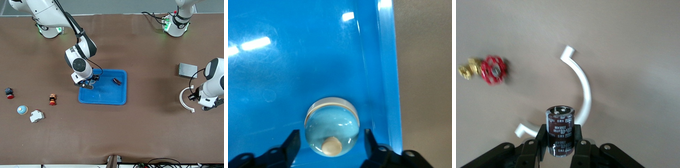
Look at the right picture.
**What gripper opening do I need for the electrolytic capacitor at column 560, row 127 (cm)? Just the number.**
2.7

**Could you tell me how far apart the red valve handle at column 492, row 70 and the electrolytic capacitor at column 560, row 127 really are (cm)? Just the number.**
16.7

**What is the length of the electrolytic capacitor at column 560, row 127 at its widest or tallest, whichever is longer (cm)? Just the number.**
5.2

